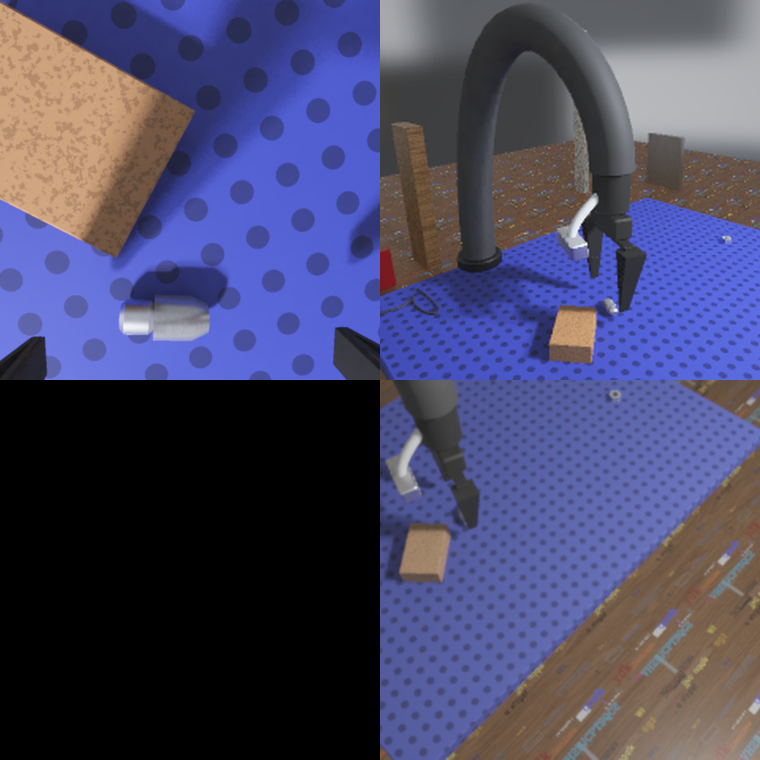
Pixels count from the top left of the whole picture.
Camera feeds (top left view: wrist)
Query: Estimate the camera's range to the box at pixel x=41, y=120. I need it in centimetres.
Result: 8.8 centimetres.
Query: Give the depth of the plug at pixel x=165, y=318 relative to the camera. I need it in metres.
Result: 0.110 metres.
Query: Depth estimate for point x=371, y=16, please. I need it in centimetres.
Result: 12.6 centimetres.
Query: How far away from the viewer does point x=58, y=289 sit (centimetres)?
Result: 12.1 centimetres.
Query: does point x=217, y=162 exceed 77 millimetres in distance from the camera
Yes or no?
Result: Yes.
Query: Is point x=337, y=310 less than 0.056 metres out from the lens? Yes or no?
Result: No.
